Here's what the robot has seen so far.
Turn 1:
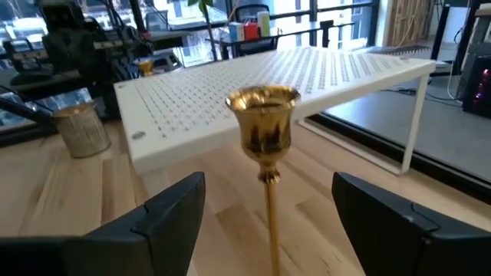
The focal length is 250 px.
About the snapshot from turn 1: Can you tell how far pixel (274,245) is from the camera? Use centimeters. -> Around 15.4 centimeters.
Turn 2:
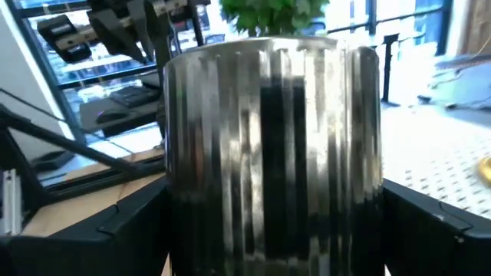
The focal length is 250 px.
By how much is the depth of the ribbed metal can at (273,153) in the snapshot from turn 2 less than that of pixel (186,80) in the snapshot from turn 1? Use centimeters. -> 24.5 centimeters.
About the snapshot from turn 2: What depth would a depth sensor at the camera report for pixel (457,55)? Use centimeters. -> Around 443.4 centimeters.
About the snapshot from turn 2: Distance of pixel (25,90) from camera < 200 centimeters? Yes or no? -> No.
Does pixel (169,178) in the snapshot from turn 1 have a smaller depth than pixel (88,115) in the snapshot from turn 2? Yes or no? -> Yes.
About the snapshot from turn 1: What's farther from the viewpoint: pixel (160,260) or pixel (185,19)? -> Pixel (185,19).
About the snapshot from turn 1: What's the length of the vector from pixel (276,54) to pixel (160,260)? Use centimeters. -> Around 38.2 centimeters.
